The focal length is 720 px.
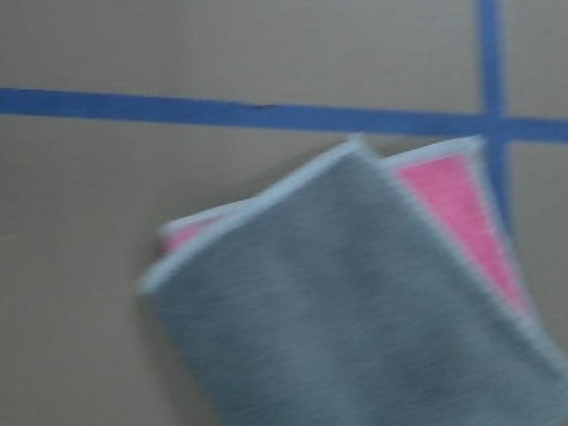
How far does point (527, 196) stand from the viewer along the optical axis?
289 mm

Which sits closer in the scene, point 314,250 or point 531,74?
point 314,250

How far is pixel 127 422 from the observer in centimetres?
26.4

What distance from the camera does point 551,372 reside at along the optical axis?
28.0cm

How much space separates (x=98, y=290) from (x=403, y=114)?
0.136 m

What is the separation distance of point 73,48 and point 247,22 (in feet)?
0.223

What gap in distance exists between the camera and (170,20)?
10.85 inches

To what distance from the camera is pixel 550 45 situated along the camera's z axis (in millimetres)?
296

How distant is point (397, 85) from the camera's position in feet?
0.939

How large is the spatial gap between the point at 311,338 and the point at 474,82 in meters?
0.123

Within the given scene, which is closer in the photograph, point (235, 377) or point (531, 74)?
point (235, 377)

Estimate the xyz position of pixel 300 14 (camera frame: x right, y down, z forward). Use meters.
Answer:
(0.006, -0.079, 0.283)

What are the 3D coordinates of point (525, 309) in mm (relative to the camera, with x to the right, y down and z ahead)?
(95, 38, 286)

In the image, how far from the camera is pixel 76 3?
0.271 meters

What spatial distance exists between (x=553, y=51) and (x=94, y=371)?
222 mm

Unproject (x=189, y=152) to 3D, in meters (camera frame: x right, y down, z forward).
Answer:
(-0.036, -0.023, 0.273)

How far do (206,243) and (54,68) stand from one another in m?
0.088

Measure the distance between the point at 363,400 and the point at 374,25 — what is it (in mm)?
147

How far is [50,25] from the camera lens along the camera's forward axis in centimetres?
26.9

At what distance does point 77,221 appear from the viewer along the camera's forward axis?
10.47 inches
